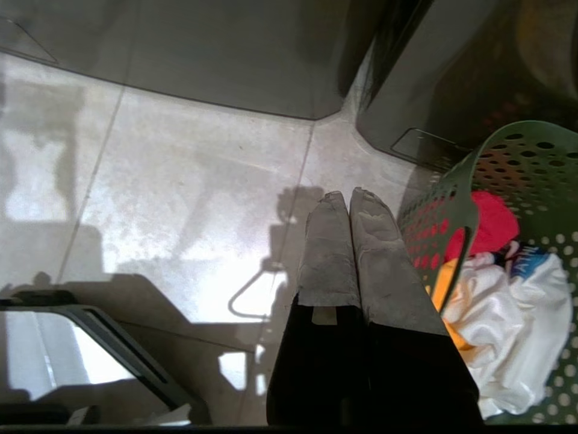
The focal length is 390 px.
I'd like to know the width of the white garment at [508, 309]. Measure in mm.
142 millimeters
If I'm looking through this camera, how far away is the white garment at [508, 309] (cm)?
53.7 centimeters
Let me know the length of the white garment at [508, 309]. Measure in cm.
21.2 centimeters
